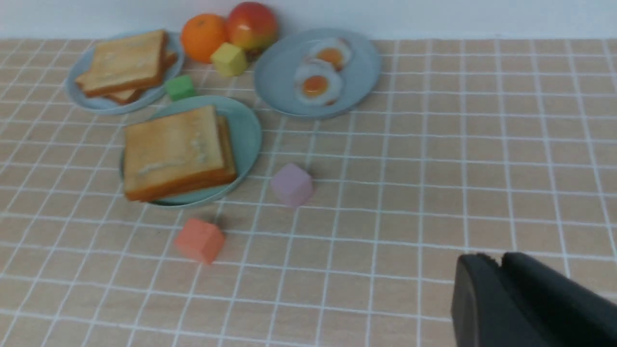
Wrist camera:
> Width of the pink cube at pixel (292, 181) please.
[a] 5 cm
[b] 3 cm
[a] 5 cm
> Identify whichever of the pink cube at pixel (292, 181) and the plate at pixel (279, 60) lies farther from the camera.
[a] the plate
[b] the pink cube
[a] the plate
